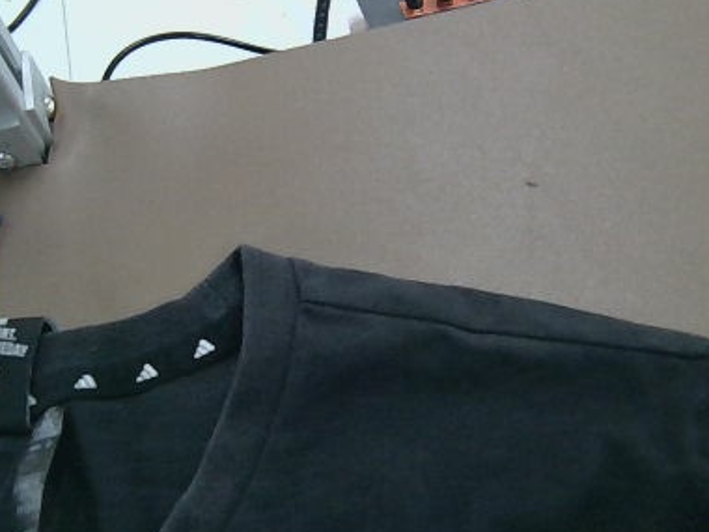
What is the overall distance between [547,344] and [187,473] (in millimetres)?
109

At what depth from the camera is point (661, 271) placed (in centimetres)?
26.8

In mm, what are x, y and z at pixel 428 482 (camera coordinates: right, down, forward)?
(20, 59, 235)

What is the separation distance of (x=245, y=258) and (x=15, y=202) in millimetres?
90

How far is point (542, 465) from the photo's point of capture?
0.766 ft

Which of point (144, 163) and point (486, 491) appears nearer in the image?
point (486, 491)

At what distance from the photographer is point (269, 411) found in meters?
0.243

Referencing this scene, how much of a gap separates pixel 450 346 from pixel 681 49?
139mm

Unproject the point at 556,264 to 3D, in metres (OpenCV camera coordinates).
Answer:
(0.062, 0.000, 0.271)

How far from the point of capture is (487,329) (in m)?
0.252

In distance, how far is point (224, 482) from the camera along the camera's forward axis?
0.235 meters

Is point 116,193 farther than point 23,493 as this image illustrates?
Yes

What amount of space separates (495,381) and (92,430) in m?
0.116

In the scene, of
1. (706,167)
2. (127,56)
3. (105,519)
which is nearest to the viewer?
(105,519)

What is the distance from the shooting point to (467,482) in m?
0.234

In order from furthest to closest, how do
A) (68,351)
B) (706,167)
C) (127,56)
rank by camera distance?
(127,56) > (706,167) > (68,351)

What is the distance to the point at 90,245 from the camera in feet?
0.925

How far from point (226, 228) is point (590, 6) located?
0.152m

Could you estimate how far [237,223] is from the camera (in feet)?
0.930

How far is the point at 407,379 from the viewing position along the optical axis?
247mm

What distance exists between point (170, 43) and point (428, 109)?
0.215 metres

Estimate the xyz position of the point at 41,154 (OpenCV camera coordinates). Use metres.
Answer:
(-0.107, -0.038, 0.290)

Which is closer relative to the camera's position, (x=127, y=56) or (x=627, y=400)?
(x=627, y=400)
